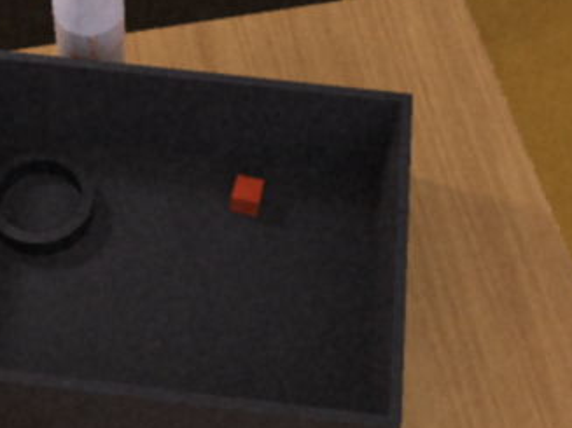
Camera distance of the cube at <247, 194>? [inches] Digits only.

45.2

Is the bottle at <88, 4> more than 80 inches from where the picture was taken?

Nope

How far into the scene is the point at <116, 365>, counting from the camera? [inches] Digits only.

42.6

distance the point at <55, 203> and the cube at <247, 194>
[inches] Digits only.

6.8

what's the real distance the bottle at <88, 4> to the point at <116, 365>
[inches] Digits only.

12.0

